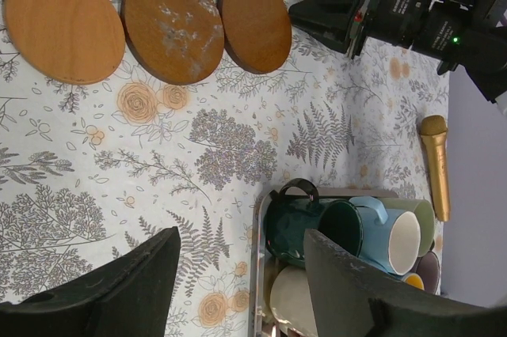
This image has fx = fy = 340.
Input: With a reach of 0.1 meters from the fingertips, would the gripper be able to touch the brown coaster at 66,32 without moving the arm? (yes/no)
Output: No.
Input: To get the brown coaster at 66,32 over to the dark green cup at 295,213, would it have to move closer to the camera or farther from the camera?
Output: farther
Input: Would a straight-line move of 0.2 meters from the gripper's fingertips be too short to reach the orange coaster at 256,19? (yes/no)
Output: Yes.
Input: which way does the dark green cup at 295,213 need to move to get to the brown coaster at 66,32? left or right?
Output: left
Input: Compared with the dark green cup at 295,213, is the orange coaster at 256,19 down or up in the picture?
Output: up
